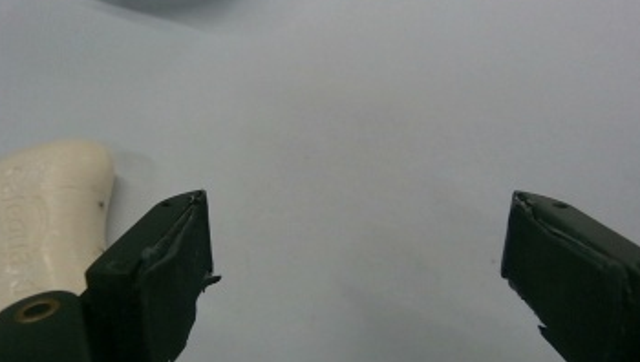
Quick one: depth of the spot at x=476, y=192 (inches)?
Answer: 7 inches
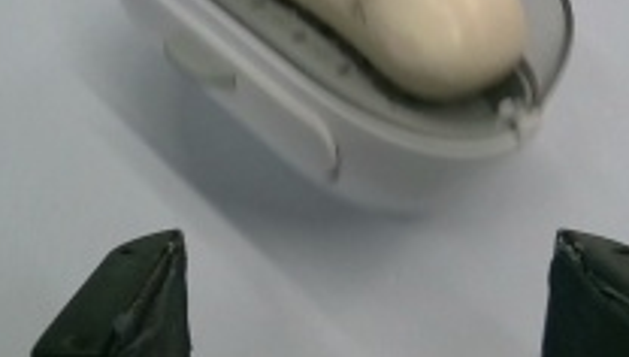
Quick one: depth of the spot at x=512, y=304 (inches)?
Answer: 7 inches
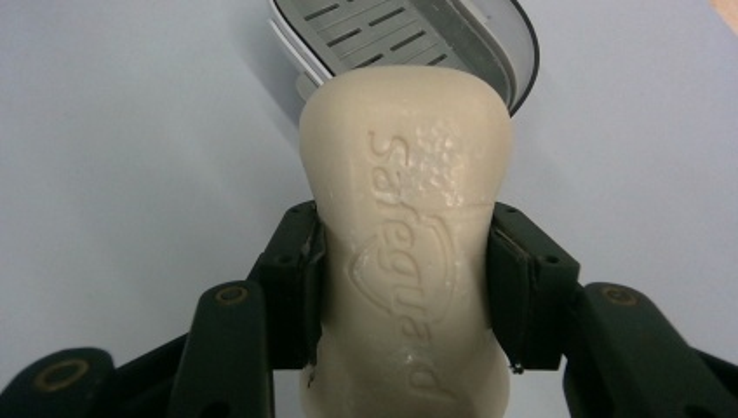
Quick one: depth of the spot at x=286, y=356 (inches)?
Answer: 3 inches
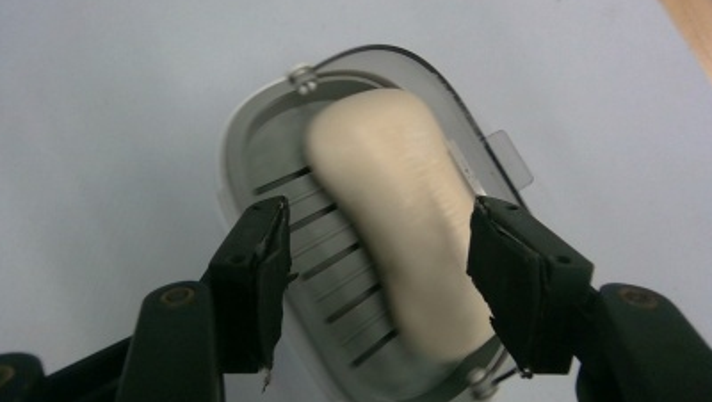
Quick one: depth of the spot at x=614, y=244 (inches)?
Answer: 8 inches
